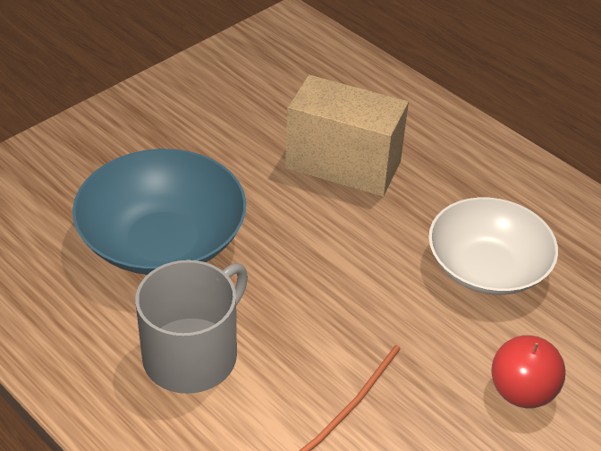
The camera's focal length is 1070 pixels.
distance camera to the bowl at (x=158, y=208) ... 45.8 inches
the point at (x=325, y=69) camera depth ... 53.4 inches
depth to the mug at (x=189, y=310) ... 41.2 inches
